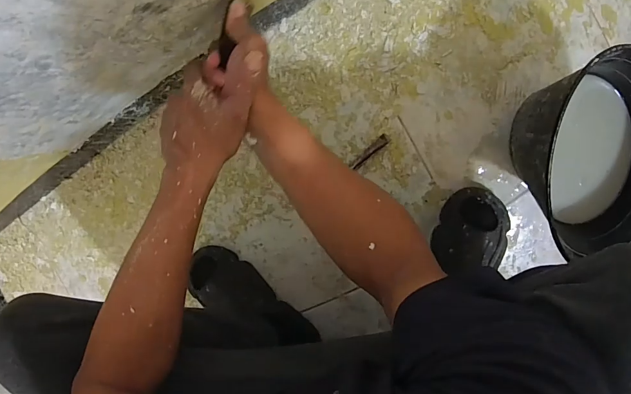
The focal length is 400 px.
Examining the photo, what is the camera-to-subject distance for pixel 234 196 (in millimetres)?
639

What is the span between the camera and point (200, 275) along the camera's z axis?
654 mm

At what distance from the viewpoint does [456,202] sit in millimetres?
579

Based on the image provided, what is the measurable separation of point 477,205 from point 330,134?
0.821ft

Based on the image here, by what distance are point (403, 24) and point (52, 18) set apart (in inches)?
18.65

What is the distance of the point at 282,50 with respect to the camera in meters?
0.567

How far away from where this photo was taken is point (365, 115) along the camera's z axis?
0.579 meters

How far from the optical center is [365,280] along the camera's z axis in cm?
40.6

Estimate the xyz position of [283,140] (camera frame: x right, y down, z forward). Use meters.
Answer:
(-0.032, -0.056, 0.388)

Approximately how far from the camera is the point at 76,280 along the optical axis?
2.482 ft

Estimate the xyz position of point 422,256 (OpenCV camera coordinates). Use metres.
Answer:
(0.105, 0.058, 0.370)

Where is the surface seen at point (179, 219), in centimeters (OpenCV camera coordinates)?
(-12.2, 2.2, 34.4)

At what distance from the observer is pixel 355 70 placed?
564mm

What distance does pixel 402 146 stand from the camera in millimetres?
584

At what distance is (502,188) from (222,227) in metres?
0.464
